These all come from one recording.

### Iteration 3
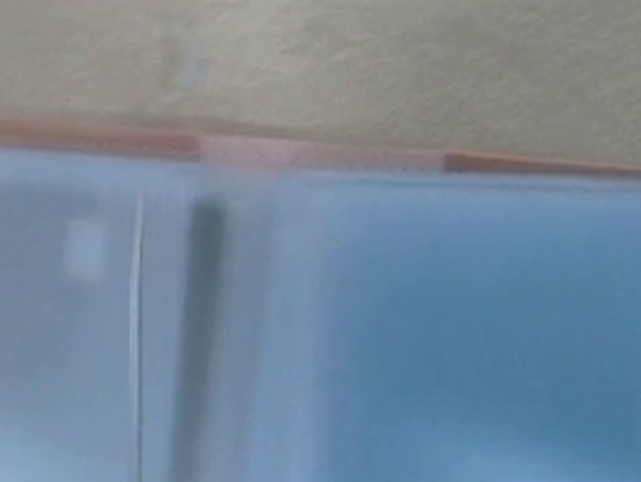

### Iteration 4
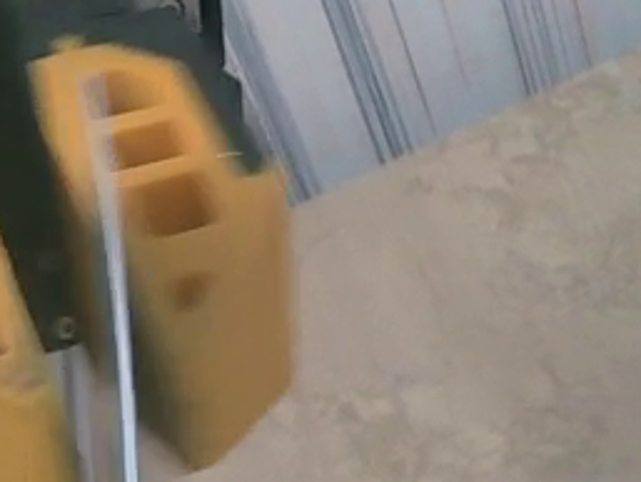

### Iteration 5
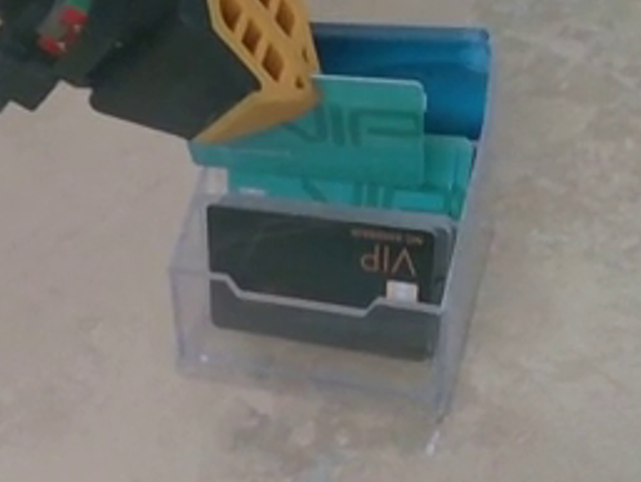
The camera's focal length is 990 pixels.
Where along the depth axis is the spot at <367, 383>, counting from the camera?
37.9 cm.
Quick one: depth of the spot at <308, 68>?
32.6 cm.
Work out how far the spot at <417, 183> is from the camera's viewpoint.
37.2 cm.
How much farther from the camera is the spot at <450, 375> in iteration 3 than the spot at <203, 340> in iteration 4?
3.1 cm.
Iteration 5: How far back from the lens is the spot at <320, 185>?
38.0 cm.
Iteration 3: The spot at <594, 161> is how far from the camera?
14.5 cm.
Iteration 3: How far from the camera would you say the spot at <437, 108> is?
15.4 cm.
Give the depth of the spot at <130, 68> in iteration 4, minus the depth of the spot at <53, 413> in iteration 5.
-24.4 cm.
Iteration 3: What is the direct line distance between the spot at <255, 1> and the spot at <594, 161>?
6.0 cm.
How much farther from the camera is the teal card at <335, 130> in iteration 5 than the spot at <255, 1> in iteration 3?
20.7 cm.
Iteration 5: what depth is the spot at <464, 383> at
37.5 cm.
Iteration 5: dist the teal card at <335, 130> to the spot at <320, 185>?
2.1 cm.
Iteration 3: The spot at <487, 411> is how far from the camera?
14.0 cm.
